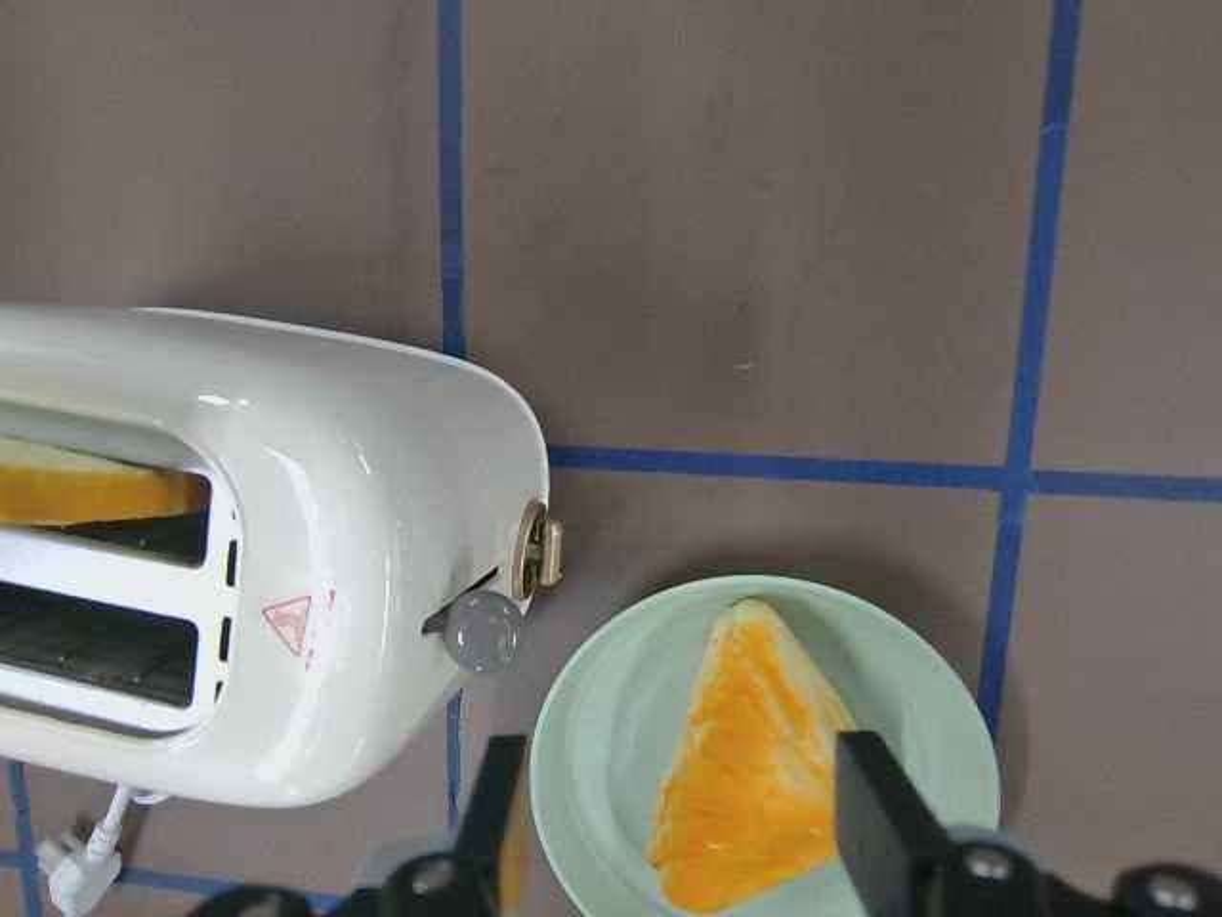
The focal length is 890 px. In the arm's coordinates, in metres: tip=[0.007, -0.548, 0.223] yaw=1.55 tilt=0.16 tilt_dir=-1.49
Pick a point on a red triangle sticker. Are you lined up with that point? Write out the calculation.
Red triangle sticker: at (287, 616)
Spot straight below the gripper: (728, 523)
Error right in the picture: about -0.111 m
Error up in the picture: about 0.008 m (as if seen from straight overhead; perspective puts the point's pixel below the landing spot)
Picture right, in the arm's axes = (cos(yaw), sin(yaw)) = (cos(1.55), sin(1.55)) = (0.021, 1.000)
Picture up, in the arm's axes = (-sin(yaw), cos(yaw)) = (-1.000, 0.021)
Move = error right * picture right + error up * picture up = -0.111 * (0.021, 1.000) + 0.008 * (-1.000, 0.021) = (-0.010, -0.111) m
Target = tip + move = (0.007, -0.548) + (-0.010, -0.111) = (-0.003, -0.659) m
Length of the move = sqrt((-0.010)^2 + (-0.111)^2) = 0.111 m
Lined up (within 0.02 m)? 0.111 >= 0.02, so no
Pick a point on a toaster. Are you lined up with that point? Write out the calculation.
Toaster: at (243, 650)
Spot straight below the gripper: (728, 523)
Error right in the picture: about -0.126 m
Error up in the picture: about -0.003 m
Picture right, in the arm's axes = (cos(yaw), sin(yaw)) = (cos(1.55), sin(1.55)) = (0.021, 1.000)
Picture up, in the arm's axes = (-sin(yaw), cos(yaw)) = (-1.000, 0.021)
Move = error right * picture right + error up * picture up = -0.126 * (0.021, 1.000) + (-0.003) * (-1.000, 0.021) = (0.000, -0.126) m
Target = tip + move = (0.007, -0.548) + (0.000, -0.126) = (0.007, -0.674) m
Length of the move = sqrt(0.000^2 + (-0.126)^2) = 0.126 m
Lined up (within 0.02 m)? 0.126 >= 0.02, so no
